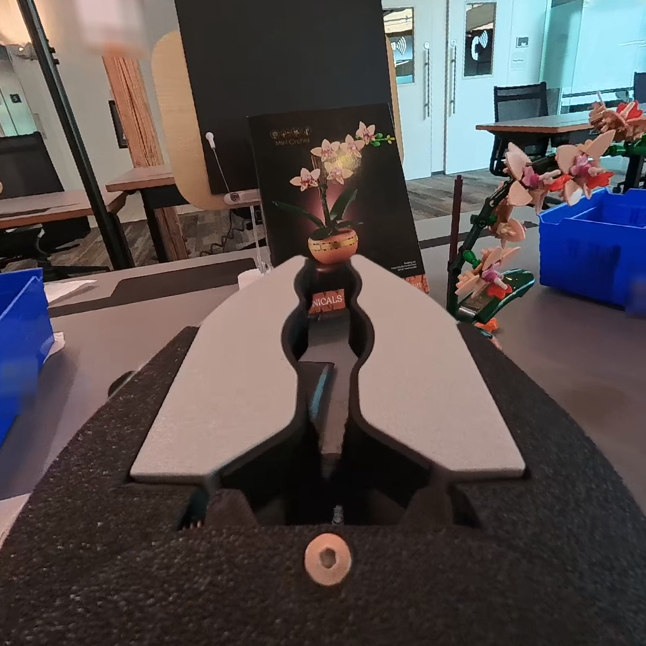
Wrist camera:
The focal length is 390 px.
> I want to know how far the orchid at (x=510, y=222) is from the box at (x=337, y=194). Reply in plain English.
A string stretched from the orchid at (x=510, y=222) to the box at (x=337, y=194) would measure 10.2 in.
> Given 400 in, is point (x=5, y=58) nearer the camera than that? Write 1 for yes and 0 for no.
1
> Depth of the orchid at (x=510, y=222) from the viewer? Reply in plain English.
The range from the camera to the orchid at (x=510, y=222) is 10.7 in.
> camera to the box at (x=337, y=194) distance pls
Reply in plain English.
The box at (x=337, y=194) lies at roughly 19.1 in from the camera.
